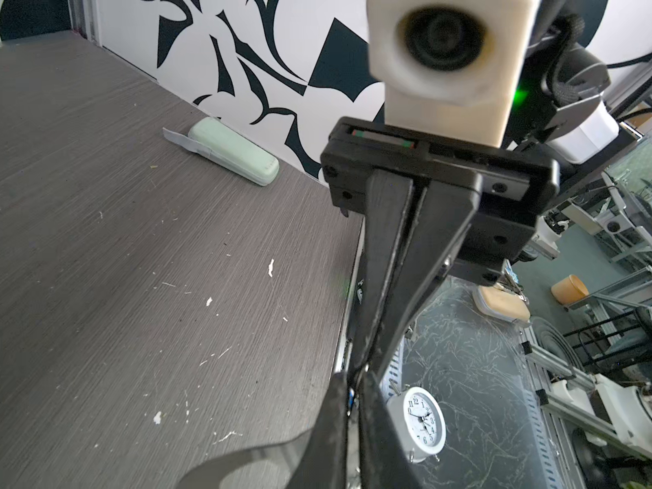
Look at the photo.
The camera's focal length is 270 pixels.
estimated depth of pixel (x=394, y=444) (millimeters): 64
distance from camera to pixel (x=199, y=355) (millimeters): 375
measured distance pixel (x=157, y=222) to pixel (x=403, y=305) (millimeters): 458
